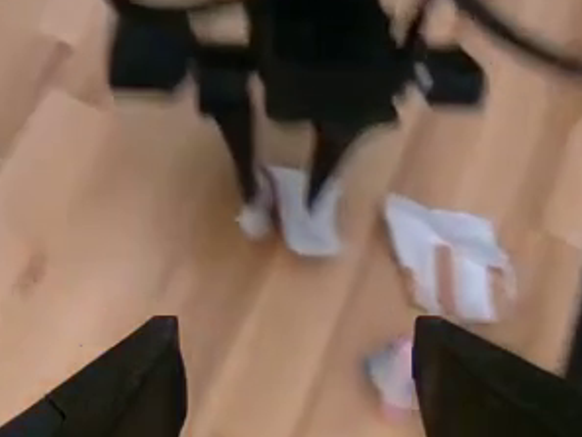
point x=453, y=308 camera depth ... 39 cm
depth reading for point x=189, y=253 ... 38 cm
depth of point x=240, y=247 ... 38 cm
